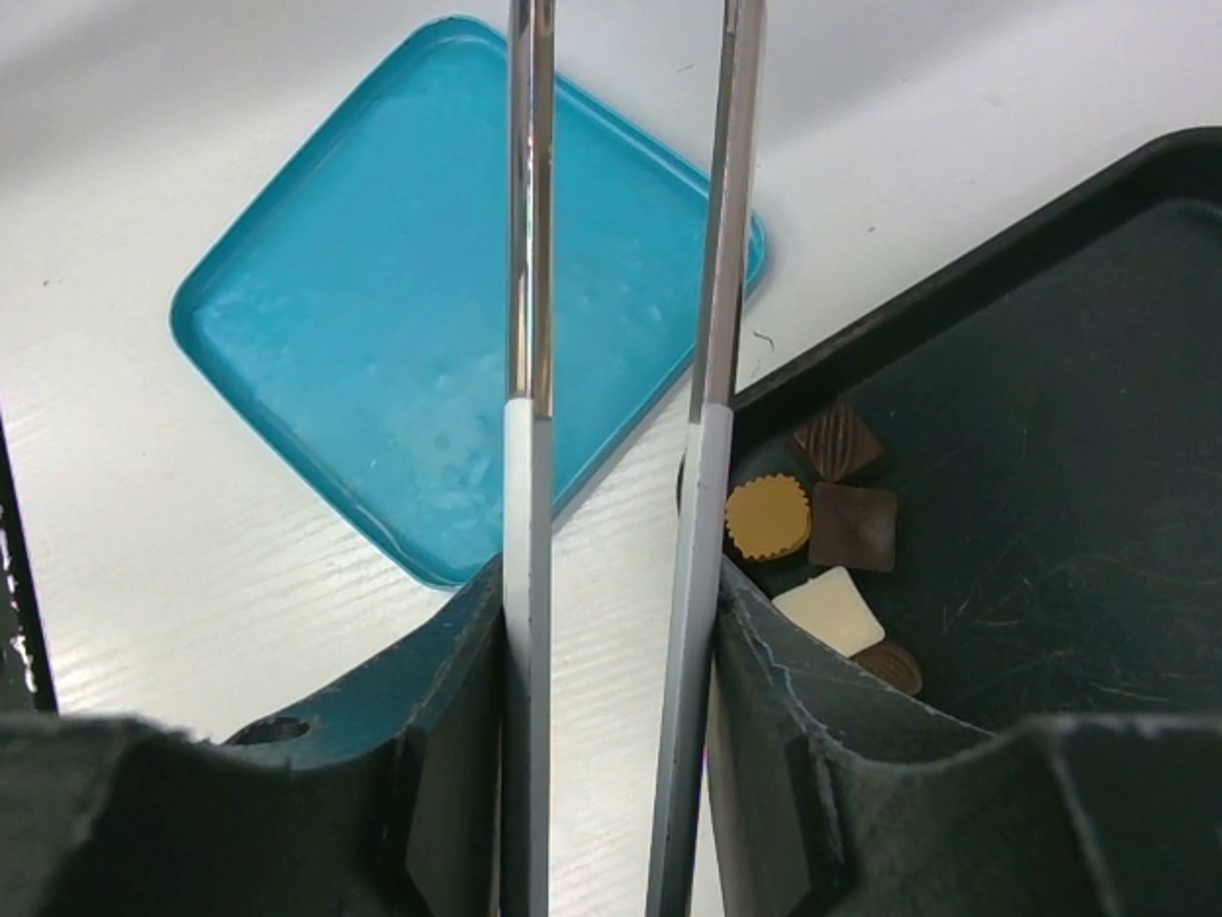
The black tray at (1150, 392) is the target. Which way does the dark chocolate at (856, 510) have to move in the image to reach it, right or left? Answer: Right.
If the fingers spread to 13 mm, is the dark chocolate at (856, 510) narrow enough for them? (yes/no) Answer: No.
